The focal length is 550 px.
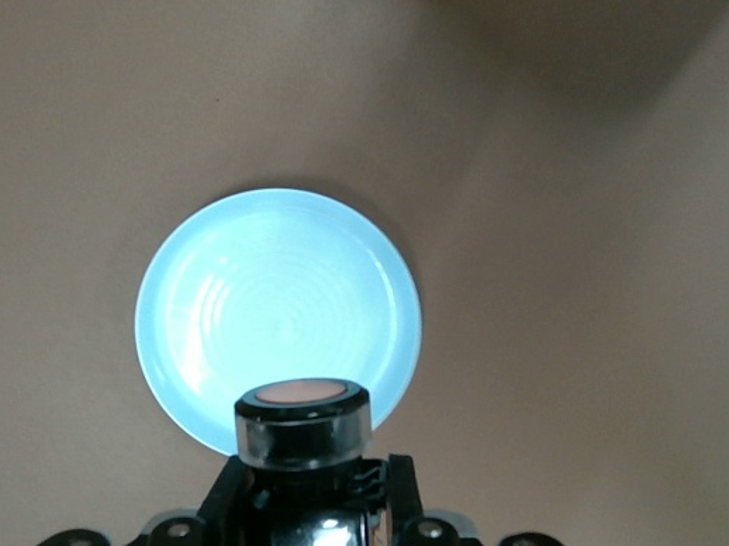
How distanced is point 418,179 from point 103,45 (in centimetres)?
21.5

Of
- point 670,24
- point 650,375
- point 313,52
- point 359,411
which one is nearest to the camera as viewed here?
point 359,411

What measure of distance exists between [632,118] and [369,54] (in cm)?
18.8

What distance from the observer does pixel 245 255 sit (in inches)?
14.08

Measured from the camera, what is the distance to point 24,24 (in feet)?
1.082

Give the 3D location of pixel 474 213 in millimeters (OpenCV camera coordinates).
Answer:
(76, -41, 381)

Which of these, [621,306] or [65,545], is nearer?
[65,545]

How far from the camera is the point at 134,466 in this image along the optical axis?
0.374 meters

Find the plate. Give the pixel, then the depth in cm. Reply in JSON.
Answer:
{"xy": [277, 317], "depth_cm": 36.7}

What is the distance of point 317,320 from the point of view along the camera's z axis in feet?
1.218

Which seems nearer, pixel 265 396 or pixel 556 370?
pixel 265 396

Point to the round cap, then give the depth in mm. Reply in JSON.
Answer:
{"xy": [300, 422], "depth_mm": 130}

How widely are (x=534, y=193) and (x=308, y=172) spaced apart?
0.513ft

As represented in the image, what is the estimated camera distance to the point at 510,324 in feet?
1.294

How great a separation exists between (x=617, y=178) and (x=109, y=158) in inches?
13.52

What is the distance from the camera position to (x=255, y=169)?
14.10 inches

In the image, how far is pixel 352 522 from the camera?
0.129m

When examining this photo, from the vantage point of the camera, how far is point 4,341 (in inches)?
13.84

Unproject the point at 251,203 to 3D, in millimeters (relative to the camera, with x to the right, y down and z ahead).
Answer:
(-72, -44, 346)
